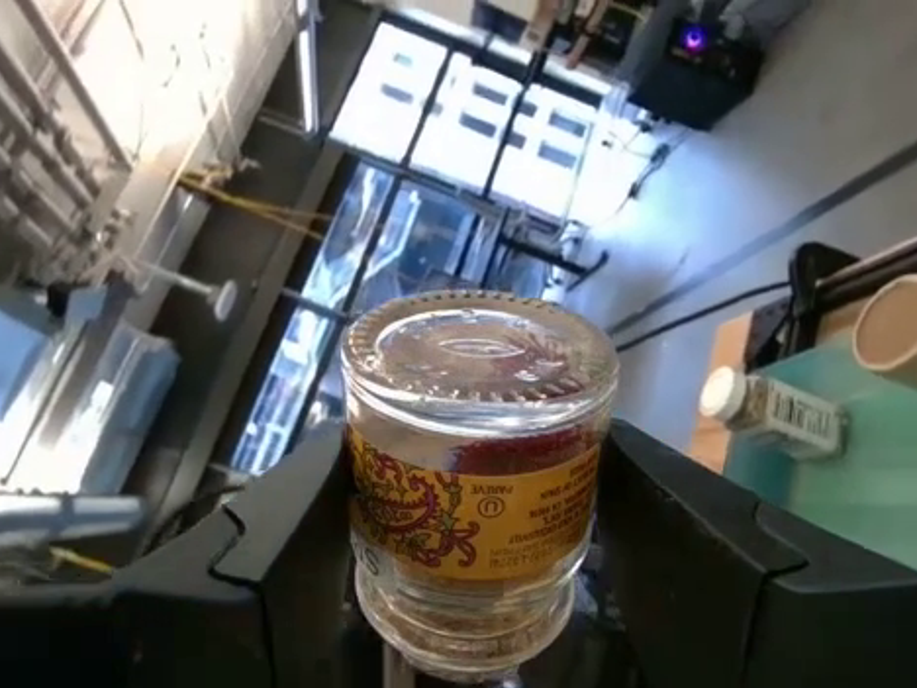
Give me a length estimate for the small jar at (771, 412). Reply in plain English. The object referred to as the small jar at (771, 412) is roughly 115 millimetres long.
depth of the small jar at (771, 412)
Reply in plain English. The small jar at (771, 412) appears at a camera distance of 501 millimetres.
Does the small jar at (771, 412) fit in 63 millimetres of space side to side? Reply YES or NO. YES
